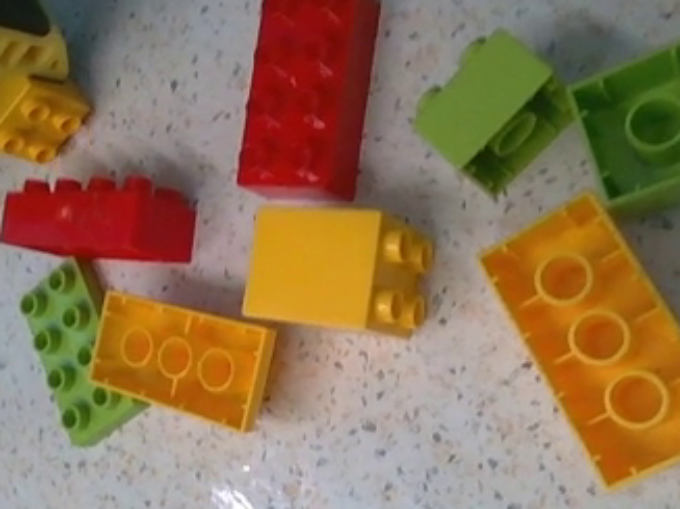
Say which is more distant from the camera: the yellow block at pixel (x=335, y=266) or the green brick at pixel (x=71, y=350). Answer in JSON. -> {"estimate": "green brick"}
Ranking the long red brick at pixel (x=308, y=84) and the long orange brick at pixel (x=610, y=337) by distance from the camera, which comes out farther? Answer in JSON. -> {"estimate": "long red brick"}
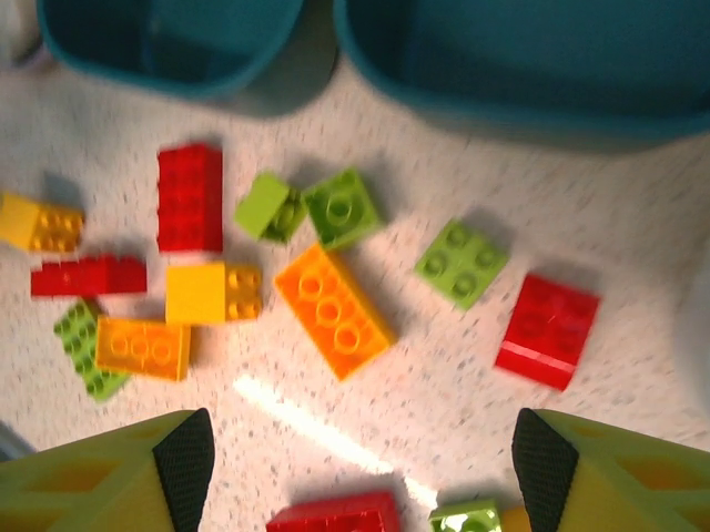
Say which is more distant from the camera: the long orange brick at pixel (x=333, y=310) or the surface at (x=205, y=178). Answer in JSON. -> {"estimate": "surface at (x=205, y=178)"}
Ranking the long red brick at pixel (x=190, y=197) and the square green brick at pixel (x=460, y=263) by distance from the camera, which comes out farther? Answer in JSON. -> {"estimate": "long red brick"}
